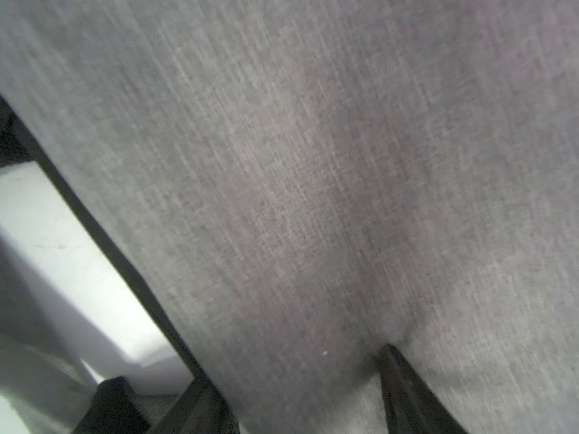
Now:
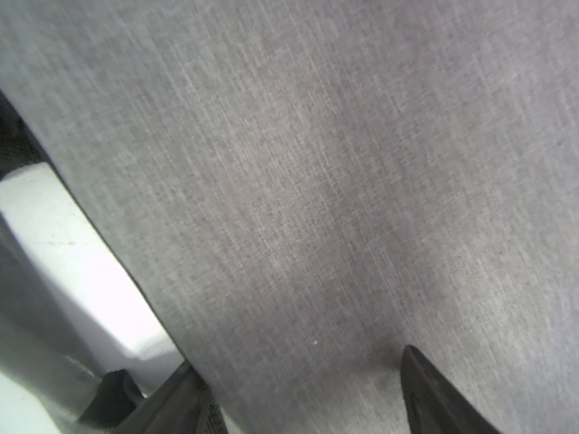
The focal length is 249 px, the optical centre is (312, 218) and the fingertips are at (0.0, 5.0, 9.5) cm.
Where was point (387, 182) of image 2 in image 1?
[406, 188]
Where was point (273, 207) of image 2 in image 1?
[277, 211]
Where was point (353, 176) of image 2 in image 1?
[366, 181]
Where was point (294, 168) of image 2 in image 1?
[300, 170]
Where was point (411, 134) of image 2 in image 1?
[442, 131]
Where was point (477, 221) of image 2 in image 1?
[515, 236]
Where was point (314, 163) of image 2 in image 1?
[322, 165]
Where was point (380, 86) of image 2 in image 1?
[406, 71]
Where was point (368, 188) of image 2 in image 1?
[383, 195]
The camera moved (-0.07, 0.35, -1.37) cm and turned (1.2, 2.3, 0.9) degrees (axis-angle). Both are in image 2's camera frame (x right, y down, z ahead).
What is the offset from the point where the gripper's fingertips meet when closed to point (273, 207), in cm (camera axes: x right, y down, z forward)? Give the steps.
In image 1: (277, 211)
Lens distortion: small
With the camera's turn undone = (277, 211) rotated by (-1.2, -2.3, -0.9) degrees = (267, 217)
Shift in y = 217 − 207 = 10 px
Pixels from centre = 217 − 218 = -1 px
Depth = (focal length × move down − pixels from centre × move ahead) ÷ shift = (249 × 0.35 − (-1) × (-1.37)) ÷ 10 = (87.15 − 1.37) ÷ 10 = 85.78 ÷ 10 = 8.6 cm
Right of the camera = (x − centre x) × depth ÷ focal length = (273 − 312) × 8.6 ÷ 249 = -1.3 cm
Down from the camera = (y − centre y) × depth ÷ focal length = (207 − 218) × 8.6 ÷ 249 = -0.4 cm
Offset = (right, down, depth) − fingertips = (-1.3, -0.4, 8.6) − (0.0, 5.0, 9.5) = (-1.3, -5.4, -0.9) cm
Between the fingers? no
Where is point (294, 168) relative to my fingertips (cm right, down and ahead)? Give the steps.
In image 1: (300, 170)
Lens distortion: small
With the camera's turn undone = (300, 170) rotated by (-1.2, -2.3, -0.9) degrees = (289, 176)
Shift in y = 176 − 168 = 8 px, too small to triangulate
Estimated depth ≈ 8.4 cm
Right of the camera = (x − centre x) × depth ÷ focal length = (294 − 312) × 8.4 ÷ 249 = -0.6 cm
Down from the camera = (y − centre y) × depth ÷ focal length = (168 − 218) × 8.4 ÷ 249 = -1.7 cm
Offset = (right, down, depth) − fingertips = (-0.6, -1.7, 8.4) − (0.0, 5.0, 9.5) = (-0.6, -6.7, -1.1) cm
Between the fingers? no
